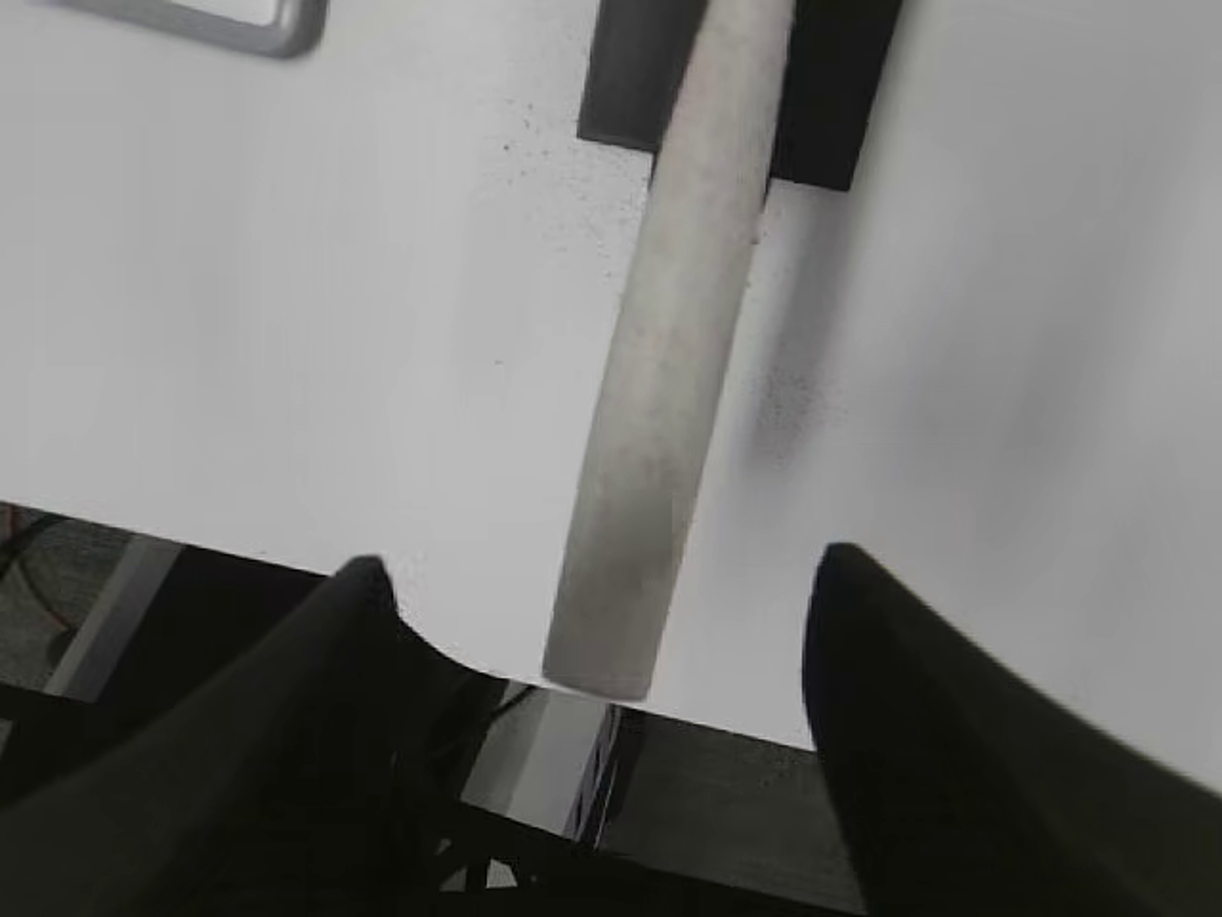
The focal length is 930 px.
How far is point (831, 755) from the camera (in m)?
0.113
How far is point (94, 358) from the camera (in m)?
0.313
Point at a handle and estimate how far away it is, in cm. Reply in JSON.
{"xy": [659, 396], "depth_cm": 13.7}
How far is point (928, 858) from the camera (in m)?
0.086
